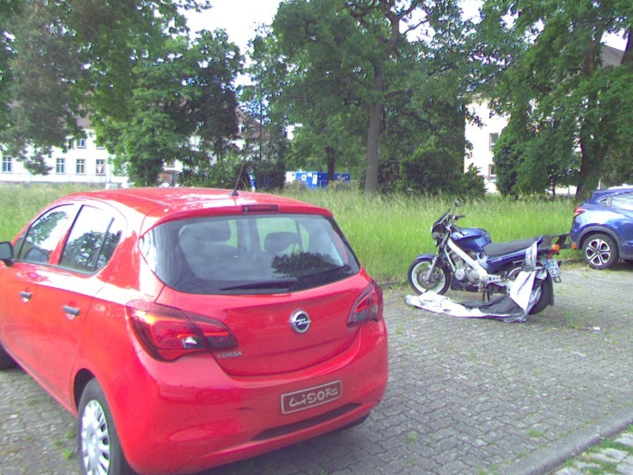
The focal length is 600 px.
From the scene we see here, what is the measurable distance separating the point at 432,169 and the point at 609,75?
10754 mm

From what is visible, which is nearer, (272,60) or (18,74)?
(18,74)

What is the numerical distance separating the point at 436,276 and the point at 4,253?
5429 mm

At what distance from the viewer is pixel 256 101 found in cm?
5011

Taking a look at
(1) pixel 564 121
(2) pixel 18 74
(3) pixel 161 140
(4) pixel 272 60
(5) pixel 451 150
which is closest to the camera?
(2) pixel 18 74

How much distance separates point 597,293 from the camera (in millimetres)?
8635

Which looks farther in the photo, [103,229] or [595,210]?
[595,210]

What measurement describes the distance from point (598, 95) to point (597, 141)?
166 inches

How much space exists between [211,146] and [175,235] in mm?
46930

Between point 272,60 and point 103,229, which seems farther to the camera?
point 272,60

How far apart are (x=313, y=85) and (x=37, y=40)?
476 inches

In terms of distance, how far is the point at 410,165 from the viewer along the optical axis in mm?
36299

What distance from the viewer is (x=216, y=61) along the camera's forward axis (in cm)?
5052

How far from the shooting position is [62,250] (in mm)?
3832

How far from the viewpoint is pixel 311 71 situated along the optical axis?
29667mm

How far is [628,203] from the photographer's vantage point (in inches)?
450

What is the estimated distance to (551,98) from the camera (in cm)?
3160

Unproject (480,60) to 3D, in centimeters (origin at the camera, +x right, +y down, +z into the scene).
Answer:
(666, -690, 2370)

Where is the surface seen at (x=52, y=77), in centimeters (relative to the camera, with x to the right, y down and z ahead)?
(-884, -516, 1987)

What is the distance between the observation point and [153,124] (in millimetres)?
49184

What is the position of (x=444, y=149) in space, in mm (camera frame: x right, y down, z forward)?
(7356, -4840, 33989)

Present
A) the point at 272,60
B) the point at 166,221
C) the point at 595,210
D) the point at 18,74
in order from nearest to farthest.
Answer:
the point at 166,221, the point at 595,210, the point at 18,74, the point at 272,60

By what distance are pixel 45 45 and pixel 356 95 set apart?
13767 mm
